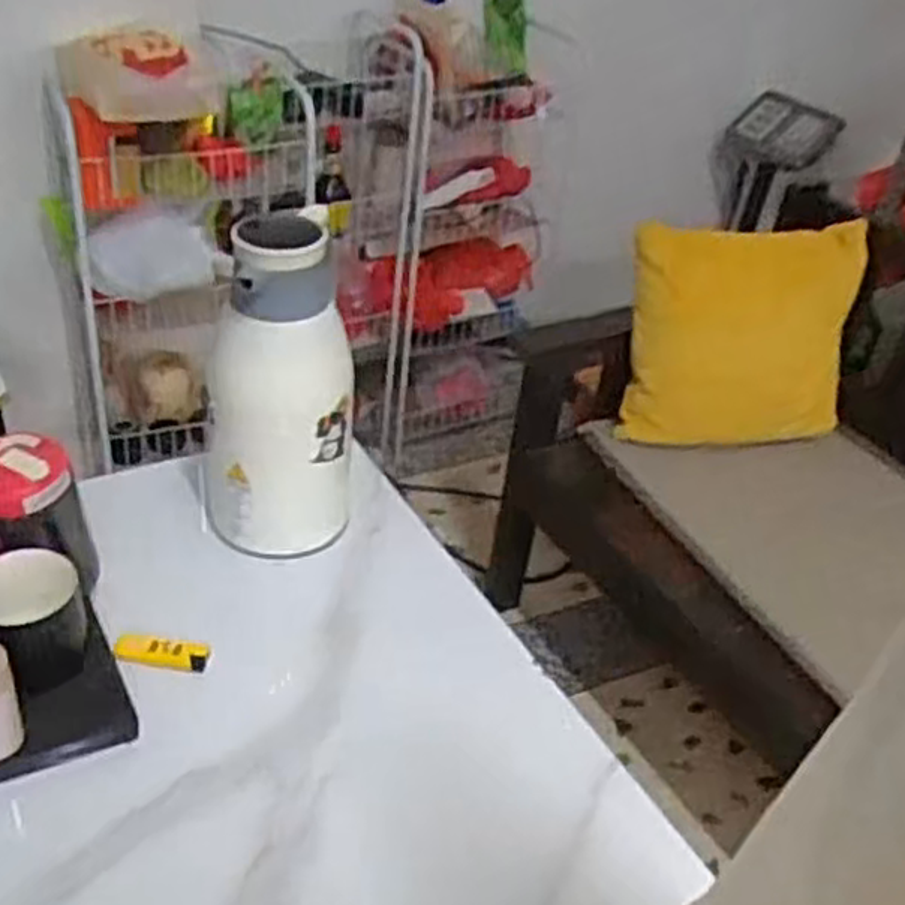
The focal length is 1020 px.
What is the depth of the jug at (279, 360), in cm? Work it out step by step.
Endpoints: (290, 210), (274, 558)
Physical span ≈ 33.0 cm
Span in pixels = √((290 − 274)² + (558 − 210)²) = 348 px
Depth = focal length × physical span / span in pixels = 1020 × 33.0 / 348 = 96.7 cm
